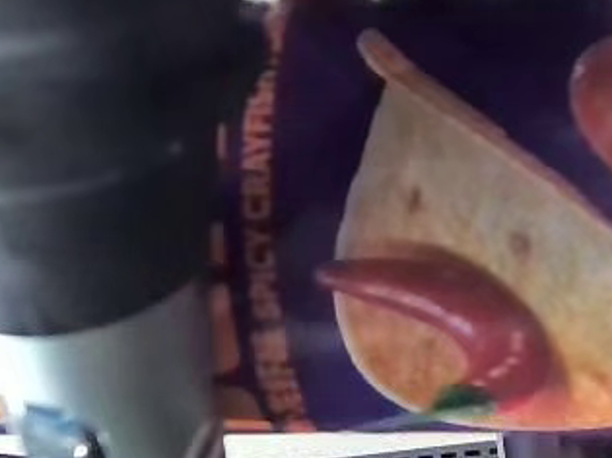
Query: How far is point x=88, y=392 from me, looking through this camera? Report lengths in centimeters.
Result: around 6.3cm
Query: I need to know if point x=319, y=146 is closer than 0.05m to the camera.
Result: nope
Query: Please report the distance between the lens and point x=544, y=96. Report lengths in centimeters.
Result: around 7.3cm
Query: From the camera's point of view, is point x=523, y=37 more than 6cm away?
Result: yep
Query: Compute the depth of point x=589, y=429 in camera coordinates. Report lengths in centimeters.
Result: around 8.3cm
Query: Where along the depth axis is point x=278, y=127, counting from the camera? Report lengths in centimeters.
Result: around 7.6cm
